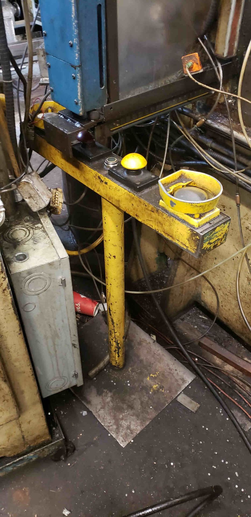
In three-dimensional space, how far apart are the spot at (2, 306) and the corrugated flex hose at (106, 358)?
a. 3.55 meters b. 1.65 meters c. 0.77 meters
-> c
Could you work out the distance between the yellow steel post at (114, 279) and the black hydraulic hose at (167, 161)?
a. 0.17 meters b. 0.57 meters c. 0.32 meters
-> b
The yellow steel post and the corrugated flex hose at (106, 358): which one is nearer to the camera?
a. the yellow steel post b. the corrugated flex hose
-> a
